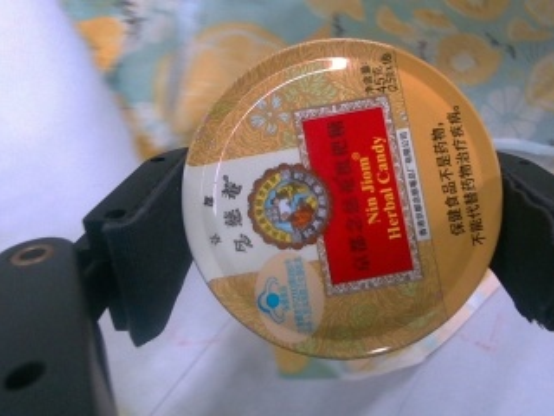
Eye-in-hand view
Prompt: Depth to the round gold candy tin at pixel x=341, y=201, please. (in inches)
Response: Roughly 2.9 in.

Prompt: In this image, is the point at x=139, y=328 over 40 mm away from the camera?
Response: yes

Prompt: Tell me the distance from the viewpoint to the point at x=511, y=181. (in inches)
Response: That's 2.9 in.

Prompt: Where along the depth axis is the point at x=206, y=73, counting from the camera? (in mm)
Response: Its depth is about 238 mm.

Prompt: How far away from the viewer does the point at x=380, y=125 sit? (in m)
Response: Somewhere near 0.074 m.

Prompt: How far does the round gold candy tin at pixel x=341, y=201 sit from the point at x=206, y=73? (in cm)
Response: Approximately 19.1 cm.

